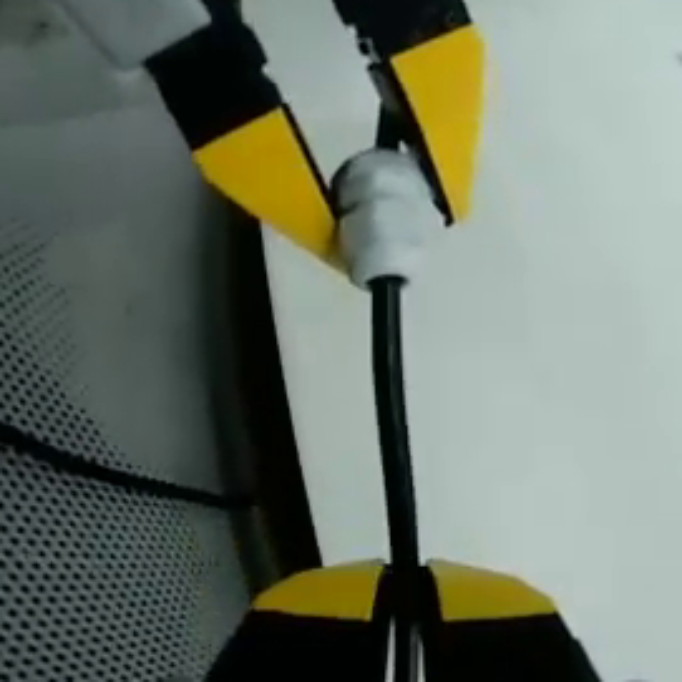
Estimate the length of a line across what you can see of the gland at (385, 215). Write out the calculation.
Physical span ≈ 2.0 cm
Edge pixels: (339, 224), (433, 206)
Span in the image = √((433 − 339)² + (224 − 206)²) = 96 px
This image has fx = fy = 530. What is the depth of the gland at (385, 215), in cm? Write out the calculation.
Distance from the camera = focal length × physical span ÷ span in the image = 530 × 2.0 ÷ 96 = 11.0 cm
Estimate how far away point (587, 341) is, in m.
0.24
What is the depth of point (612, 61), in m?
0.36
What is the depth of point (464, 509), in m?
0.19
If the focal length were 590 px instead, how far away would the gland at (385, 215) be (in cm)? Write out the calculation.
Distance from the camera = focal length × physical span ÷ span in the image = 590 × 2.0 ÷ 96 = 12.3 cm
